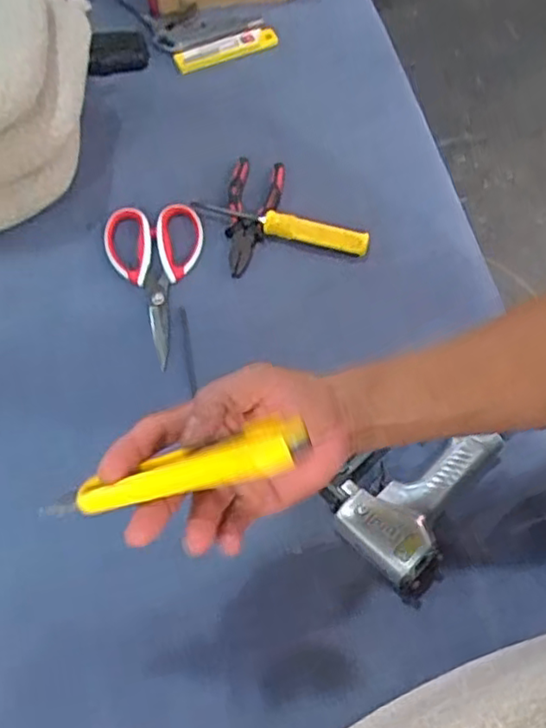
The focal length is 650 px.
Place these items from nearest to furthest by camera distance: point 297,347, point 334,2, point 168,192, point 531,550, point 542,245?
point 531,550, point 297,347, point 168,192, point 334,2, point 542,245

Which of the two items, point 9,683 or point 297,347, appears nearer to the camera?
point 9,683

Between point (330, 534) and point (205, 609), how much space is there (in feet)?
0.41

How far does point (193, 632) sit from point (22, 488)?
209mm

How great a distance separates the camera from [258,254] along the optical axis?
2.311ft

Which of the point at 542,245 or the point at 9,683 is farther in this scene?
the point at 542,245

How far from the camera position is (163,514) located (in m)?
0.33

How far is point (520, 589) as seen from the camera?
55.8 centimetres

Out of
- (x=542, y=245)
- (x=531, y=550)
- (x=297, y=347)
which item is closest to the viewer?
(x=531, y=550)

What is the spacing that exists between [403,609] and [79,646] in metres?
0.28

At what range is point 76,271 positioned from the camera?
708 millimetres

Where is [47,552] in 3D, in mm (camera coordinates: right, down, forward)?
(-202, 169, 582)

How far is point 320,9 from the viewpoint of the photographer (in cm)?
84.7

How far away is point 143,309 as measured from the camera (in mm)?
691

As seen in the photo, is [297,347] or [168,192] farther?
[168,192]

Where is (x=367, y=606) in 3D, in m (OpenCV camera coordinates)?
(0.083, 0.212, 0.551)

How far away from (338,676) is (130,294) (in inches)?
16.85

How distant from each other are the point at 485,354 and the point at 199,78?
57.9 centimetres

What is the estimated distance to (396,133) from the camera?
806 mm

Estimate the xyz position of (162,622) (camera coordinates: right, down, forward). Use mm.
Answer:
(-94, 221, 546)

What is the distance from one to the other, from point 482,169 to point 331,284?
1194mm

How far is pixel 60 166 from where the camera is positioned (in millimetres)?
676

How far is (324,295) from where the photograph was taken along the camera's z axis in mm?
683
